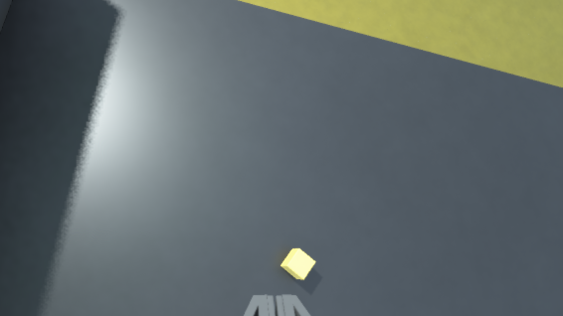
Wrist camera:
Query: Please say if the block is on the left or right of the tool.
Result: Right.
Query: tcp to the surface at 251,92 along the approach axis, how far
I need it in inches.
Result: 15.7 in.
Query: how far r the fingers from the surface at 48,142
I need it in inches.
Result: 15.3 in.
Query: Find how much the surface at 251,92 is above or below the end effector axis, per the wrist camera. I need it in inches.
Result: 0.3 in up.
Query: how far left-right is the surface at 54,231 relative to the hand
I need it in inches.
Result: 8.9 in left.
Query: How far does the TCP still need to travel forward to reach the level of the block, in inches?
Result: 9.5 in.
Query: By how much should the gripper move forward to bring its tips level with the surface at 54,231, in inches?
Result: 9.4 in.
